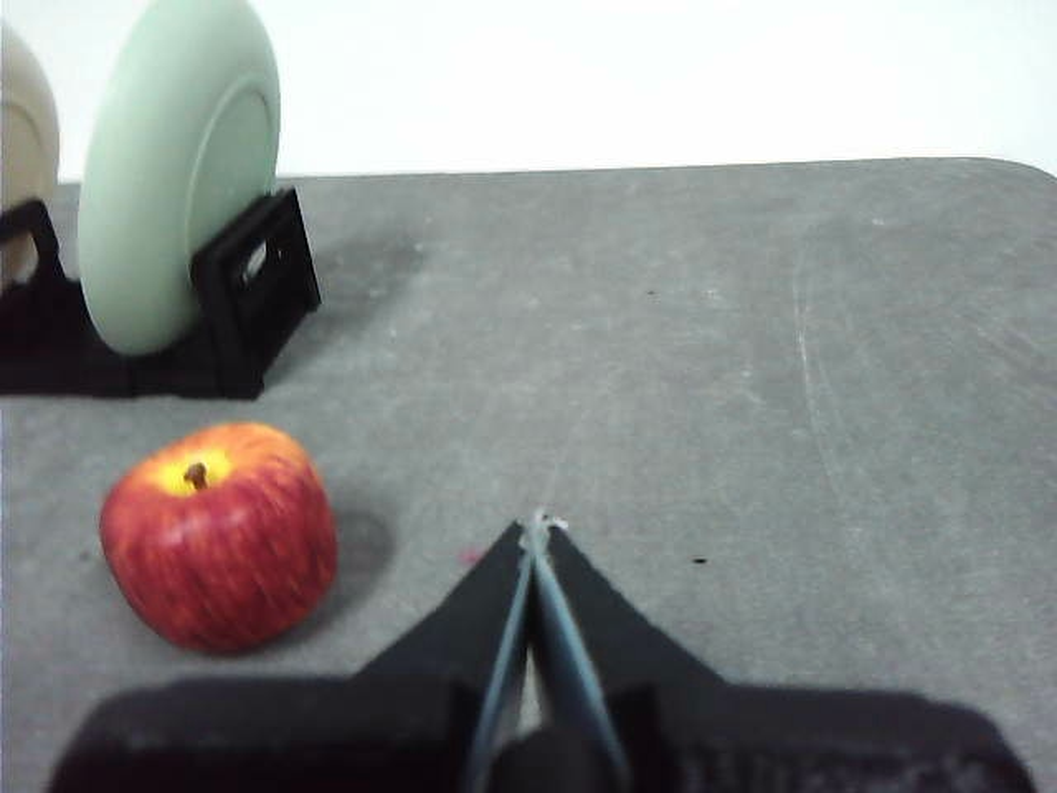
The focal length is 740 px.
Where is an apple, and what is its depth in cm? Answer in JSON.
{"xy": [218, 537], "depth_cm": 22.7}
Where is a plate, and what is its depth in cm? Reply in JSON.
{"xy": [185, 136], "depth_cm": 32.7}
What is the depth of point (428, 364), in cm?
42.3
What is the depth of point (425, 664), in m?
0.081
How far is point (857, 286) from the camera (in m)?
0.482
